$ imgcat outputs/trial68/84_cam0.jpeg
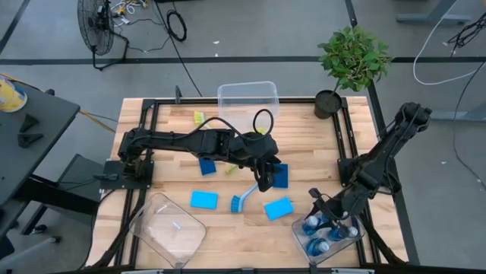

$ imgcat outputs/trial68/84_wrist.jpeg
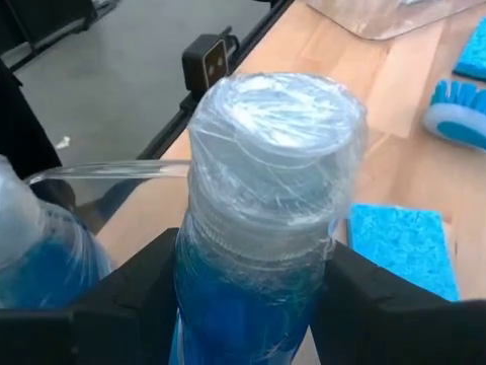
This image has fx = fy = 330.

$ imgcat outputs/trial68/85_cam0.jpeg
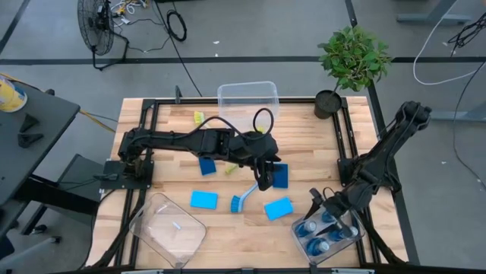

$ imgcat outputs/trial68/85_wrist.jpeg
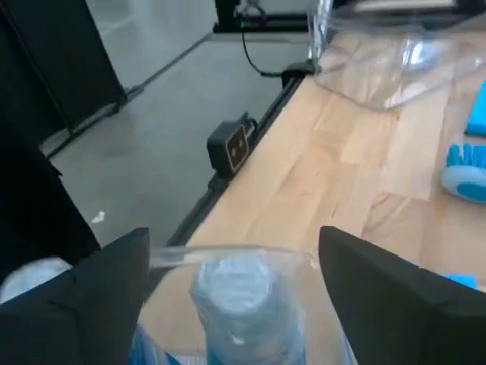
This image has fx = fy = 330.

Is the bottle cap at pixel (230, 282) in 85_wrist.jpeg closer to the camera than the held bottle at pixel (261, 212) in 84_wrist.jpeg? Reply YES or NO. NO
